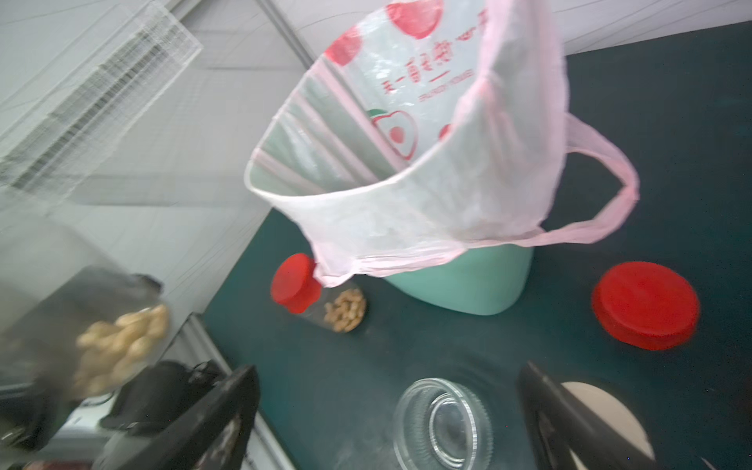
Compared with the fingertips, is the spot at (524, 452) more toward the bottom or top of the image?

bottom

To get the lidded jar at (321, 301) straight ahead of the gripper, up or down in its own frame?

down

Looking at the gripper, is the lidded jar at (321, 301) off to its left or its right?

left

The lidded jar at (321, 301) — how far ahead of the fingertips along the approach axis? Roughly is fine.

8 inches

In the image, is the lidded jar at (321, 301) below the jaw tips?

no

